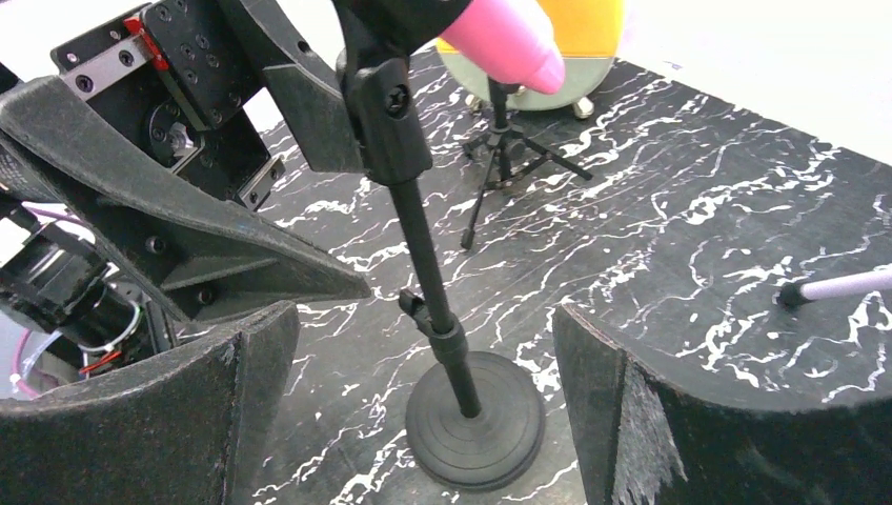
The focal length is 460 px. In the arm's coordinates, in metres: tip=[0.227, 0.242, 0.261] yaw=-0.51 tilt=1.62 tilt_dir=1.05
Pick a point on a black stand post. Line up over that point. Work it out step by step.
Black stand post: at (474, 409)
Going straight down, the gripper lands: below the picture
Error right in the picture ≈ -0.009 m
Error up in the picture ≈ 0.060 m
Picture right, in the arm's axes = (cos(yaw), sin(yaw)) = (cos(-0.51), sin(-0.51)) = (0.873, -0.488)
Picture up, in the arm's axes = (-sin(yaw), cos(yaw)) = (0.488, 0.873)
Move = error right × picture right + error up × picture up = -0.009 × (0.873, -0.488) + 0.060 × (0.488, 0.873) = (0.021, 0.057) m
Target = tip + move = (0.227, 0.242) + (0.021, 0.057) = (0.248, 0.299) m
Distance to move = √(0.021² + 0.057²) = 0.061 m
Lined up already (within 0.02 m)? 0.061 ≥ 0.02, so no
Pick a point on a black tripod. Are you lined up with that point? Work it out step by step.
Black tripod: at (506, 141)
Going straight down, the gripper lands: below the picture
Error right in the picture ≈ 0.046 m
Error up in the picture ≈ 0.318 m
Picture right, in the arm's axes = (cos(yaw), sin(yaw)) = (cos(-0.51), sin(-0.51)) = (0.873, -0.488)
Picture up, in the arm's axes = (-sin(yaw), cos(yaw)) = (0.488, 0.873)
Move = error right × picture right + error up × picture up = 0.046 × (0.873, -0.488) + 0.318 × (0.488, 0.873) = (0.195, 0.255) m
Target = tip + move = (0.227, 0.242) + (0.195, 0.255) = (0.422, 0.497) m
Distance to move = √(0.195² + 0.255²) = 0.321 m
Lined up (within 0.02 m)? 0.321 ≥ 0.02, so no
